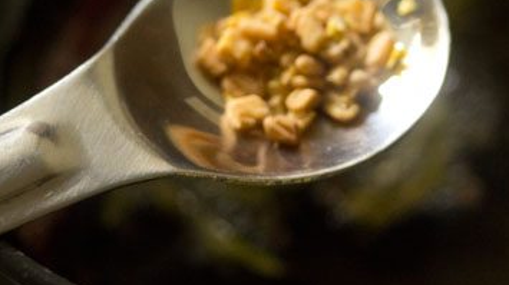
Need depth of the pile of seeds from the camera. Round it. -> 6 inches.
